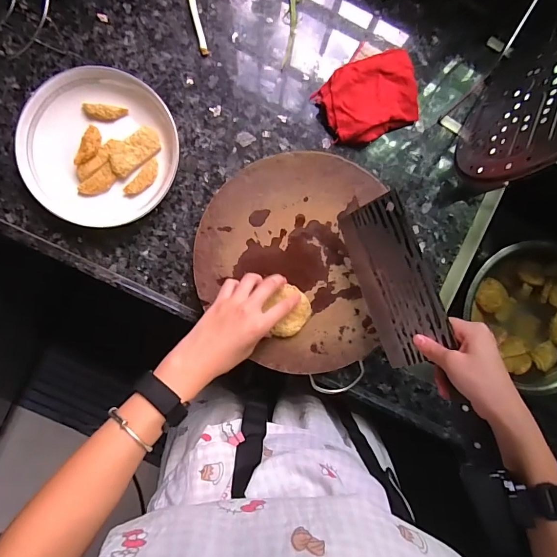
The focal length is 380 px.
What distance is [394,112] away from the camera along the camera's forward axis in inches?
20.25

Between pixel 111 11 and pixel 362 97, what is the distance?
358 millimetres

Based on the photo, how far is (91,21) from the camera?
517 mm

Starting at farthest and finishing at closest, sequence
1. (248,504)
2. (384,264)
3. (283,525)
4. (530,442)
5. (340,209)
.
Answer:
(340,209)
(384,264)
(530,442)
(248,504)
(283,525)

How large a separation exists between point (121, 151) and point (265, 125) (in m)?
0.196

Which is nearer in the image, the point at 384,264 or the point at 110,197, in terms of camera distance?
the point at 384,264

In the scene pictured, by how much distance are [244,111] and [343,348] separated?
1.153 feet

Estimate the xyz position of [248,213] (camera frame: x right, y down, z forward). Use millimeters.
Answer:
(-40, -84, 499)

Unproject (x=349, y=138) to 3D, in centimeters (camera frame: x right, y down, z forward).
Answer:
(9.7, -19.1, 52.6)

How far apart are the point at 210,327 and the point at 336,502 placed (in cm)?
20.8

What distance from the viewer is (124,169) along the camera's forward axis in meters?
0.509

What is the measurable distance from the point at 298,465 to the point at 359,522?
12.9 centimetres

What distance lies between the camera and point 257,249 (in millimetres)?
500

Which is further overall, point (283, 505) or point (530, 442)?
point (530, 442)

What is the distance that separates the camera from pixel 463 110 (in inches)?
21.51

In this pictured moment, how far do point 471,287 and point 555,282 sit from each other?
165 mm

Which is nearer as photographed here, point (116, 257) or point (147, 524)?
point (147, 524)

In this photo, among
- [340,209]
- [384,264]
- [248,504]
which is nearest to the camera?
[248,504]

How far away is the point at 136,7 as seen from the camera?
0.523 meters

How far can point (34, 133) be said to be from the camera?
1.621ft

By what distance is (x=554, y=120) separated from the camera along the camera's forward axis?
375 millimetres

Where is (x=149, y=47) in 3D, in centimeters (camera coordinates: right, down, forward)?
(-17.6, -31.7, 52.5)

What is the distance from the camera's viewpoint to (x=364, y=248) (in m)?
0.463
